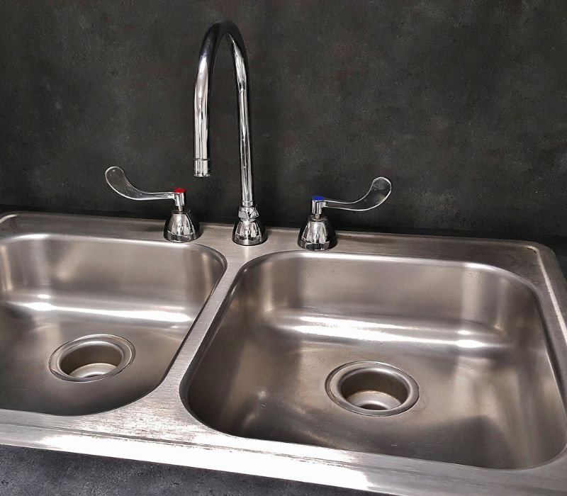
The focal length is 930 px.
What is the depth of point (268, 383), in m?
1.102
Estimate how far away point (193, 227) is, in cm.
118.9
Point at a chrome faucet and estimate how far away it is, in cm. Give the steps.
Pixel: (202, 154)
Endpoints: (212, 25), (244, 244)
Size in pixels = √((244 − 212)² + (244 − 25)²) = 221 px
Real size ≈ 25.3 cm
Depth = focal length × real size ÷ size in pixels = 930 × 25.3 ÷ 221 = 106.5 cm
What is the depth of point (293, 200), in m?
1.226
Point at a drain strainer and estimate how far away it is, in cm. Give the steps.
Pixel: (372, 388)
Endpoints: (326, 382), (419, 395)
Size in pixels = √((419 − 326)² + (395 − 382)²) = 94 px
Real size ≈ 11.3 cm
Depth = focal length × real size ÷ size in pixels = 930 × 11.3 ÷ 94 = 111.8 cm
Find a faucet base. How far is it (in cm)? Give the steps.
Pixel: (249, 227)
Endpoints: (246, 207), (250, 246)
Size in pixels = √((250 − 246)² + (246 − 207)²) = 39 px
Real size ≈ 5.0 cm
Depth = focal length × real size ÷ size in pixels = 930 × 5.0 ÷ 39 = 119.2 cm
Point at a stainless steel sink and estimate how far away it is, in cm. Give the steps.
Pixel: (389, 328)
Endpoints: (210, 339), (556, 382)
Size in pixels = √((556 − 210)² + (382 − 339)²) = 349 px
Real size ≈ 42.2 cm
Depth = focal length × real size ÷ size in pixels = 930 × 42.2 ÷ 349 = 112.5 cm
